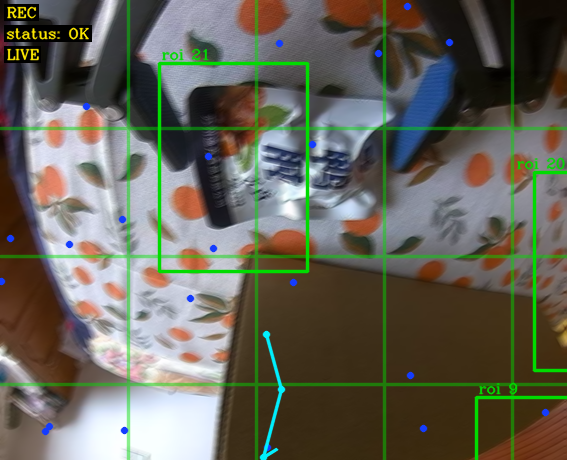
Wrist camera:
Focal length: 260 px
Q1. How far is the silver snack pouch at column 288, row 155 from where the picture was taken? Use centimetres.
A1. 9.9 cm

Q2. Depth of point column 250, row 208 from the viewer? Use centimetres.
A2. 12.3 cm

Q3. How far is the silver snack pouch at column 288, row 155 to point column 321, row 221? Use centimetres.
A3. 4.9 cm

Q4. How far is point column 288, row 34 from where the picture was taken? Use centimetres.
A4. 8.5 cm

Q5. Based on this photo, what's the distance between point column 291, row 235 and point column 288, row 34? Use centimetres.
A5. 10.1 cm

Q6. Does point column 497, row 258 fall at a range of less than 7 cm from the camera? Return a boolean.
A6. false

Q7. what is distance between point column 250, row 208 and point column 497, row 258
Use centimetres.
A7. 18.1 cm

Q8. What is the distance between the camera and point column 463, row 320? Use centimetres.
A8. 13.0 cm

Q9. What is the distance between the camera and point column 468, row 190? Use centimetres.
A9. 12.1 cm

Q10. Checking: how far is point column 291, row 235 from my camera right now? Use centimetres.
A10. 14.3 cm

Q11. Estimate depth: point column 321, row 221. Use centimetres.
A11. 13.7 cm

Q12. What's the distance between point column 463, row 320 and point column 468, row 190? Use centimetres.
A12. 8.2 cm

